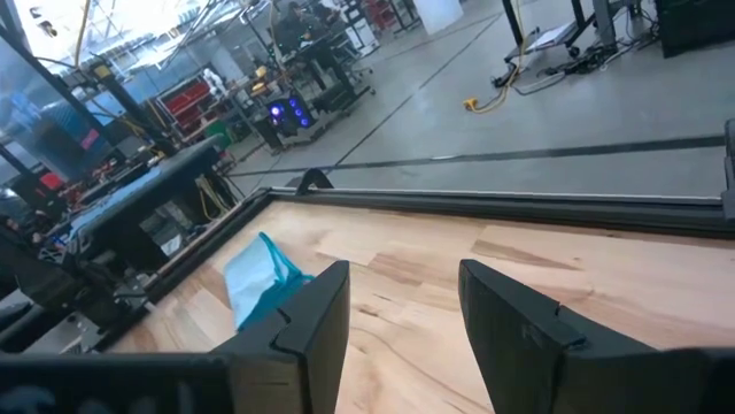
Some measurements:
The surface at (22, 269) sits 55.9 cm from the camera.
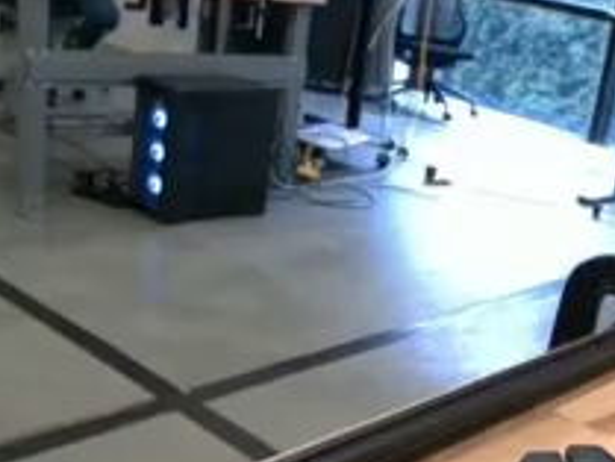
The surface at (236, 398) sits 236.6 cm from the camera.
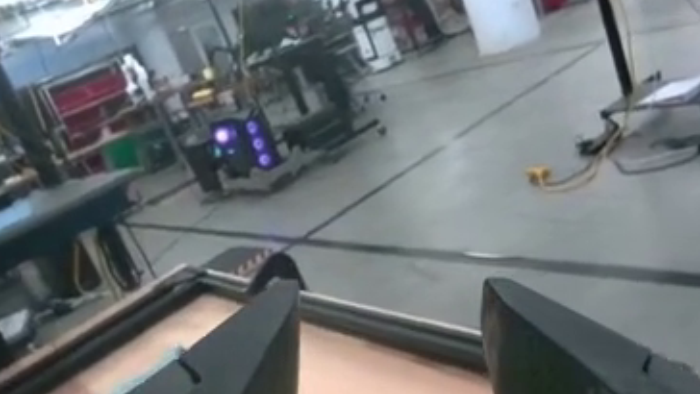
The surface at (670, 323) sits 181.0 cm from the camera.
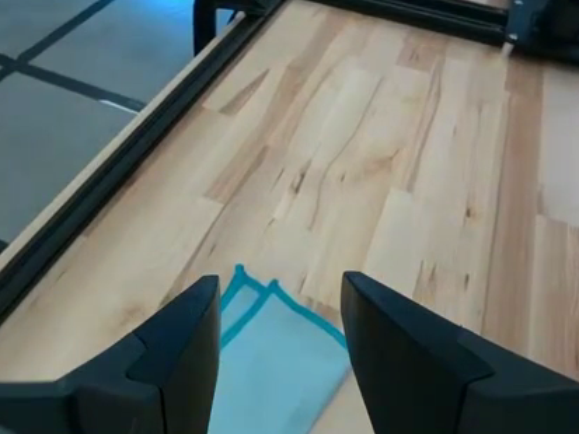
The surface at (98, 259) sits 36.0 cm from the camera.
